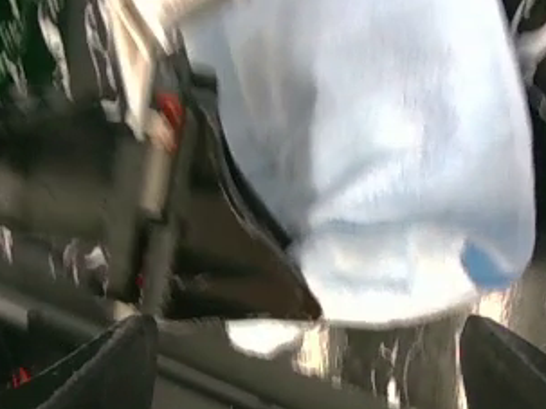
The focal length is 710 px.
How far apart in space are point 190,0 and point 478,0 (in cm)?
12.2

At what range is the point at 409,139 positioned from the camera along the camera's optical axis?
0.31 meters

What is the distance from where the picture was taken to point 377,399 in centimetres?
36.6

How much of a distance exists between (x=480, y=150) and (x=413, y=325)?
0.323 feet

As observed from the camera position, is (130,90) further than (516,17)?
No

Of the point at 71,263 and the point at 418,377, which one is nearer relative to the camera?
the point at 418,377

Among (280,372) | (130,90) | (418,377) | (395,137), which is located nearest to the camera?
(130,90)

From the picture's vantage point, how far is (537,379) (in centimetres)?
10.2

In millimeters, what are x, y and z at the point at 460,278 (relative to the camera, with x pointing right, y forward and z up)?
(77, 284, -30)

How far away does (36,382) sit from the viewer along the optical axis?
0.11m

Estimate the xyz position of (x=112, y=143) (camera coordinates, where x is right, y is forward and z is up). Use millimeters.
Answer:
(-63, 285, 24)

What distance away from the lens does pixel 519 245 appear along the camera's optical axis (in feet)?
0.94

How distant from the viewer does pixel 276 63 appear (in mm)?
359

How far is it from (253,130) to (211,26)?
6.3 centimetres

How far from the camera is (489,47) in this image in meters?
0.29

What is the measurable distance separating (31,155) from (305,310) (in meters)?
0.14

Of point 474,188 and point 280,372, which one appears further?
point 280,372

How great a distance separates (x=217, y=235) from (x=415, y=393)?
0.439 ft

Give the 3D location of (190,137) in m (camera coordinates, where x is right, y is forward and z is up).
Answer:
(-0.031, 0.273, 0.025)

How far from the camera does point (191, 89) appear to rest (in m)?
0.28

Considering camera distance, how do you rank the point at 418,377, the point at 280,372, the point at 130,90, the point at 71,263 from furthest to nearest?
the point at 71,263
the point at 280,372
the point at 418,377
the point at 130,90

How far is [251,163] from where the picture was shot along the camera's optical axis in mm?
374
